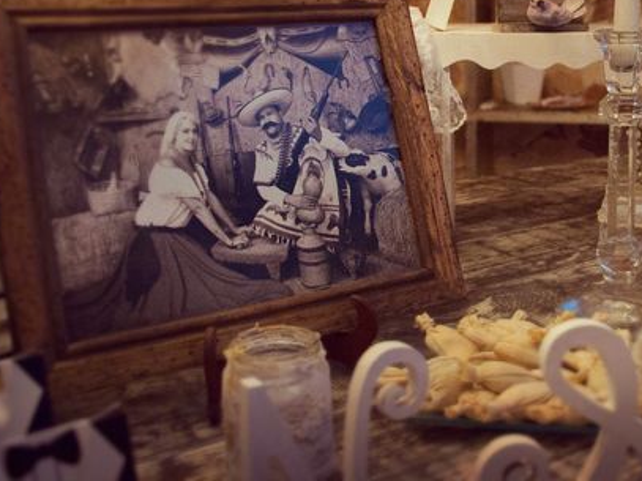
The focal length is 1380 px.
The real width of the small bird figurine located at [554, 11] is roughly 3 centimetres.
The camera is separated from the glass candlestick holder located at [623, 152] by 153 centimetres.
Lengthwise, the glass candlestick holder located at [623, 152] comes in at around 26 centimetres.
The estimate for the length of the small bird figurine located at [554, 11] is 7 centimetres.
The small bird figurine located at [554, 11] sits 167 centimetres from the camera.
